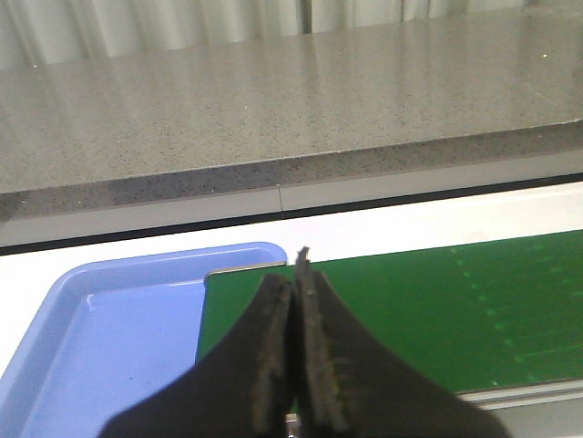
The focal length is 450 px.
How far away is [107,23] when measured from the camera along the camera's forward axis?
3.530 ft

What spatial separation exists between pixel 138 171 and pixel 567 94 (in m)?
0.58

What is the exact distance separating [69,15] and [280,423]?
1.21 metres

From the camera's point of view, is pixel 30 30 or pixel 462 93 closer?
pixel 462 93

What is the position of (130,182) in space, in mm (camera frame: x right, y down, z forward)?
(-202, -20, 561)

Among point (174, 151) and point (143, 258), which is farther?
point (174, 151)

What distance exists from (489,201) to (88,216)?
53.0cm

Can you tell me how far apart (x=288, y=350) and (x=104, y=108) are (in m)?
0.79

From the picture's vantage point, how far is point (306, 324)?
0.294ft

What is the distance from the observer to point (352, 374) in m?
0.07

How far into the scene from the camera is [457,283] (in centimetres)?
38.3

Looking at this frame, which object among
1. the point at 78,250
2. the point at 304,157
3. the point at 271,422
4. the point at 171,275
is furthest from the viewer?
the point at 78,250

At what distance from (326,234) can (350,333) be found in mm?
490

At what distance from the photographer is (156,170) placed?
56.4cm

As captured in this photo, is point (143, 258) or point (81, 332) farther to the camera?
point (143, 258)

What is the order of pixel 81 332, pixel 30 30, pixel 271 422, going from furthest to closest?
pixel 30 30 > pixel 81 332 > pixel 271 422

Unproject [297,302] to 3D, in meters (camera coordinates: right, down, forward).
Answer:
(0.001, 0.024, 0.105)

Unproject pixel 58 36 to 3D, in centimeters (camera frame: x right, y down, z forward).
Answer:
(-56.1, -39.0, 108.3)

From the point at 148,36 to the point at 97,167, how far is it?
638 mm

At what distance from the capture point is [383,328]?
0.35 m

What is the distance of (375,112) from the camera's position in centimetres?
65.0

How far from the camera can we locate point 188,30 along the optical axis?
3.635ft

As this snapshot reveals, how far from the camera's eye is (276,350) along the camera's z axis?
0.08 metres
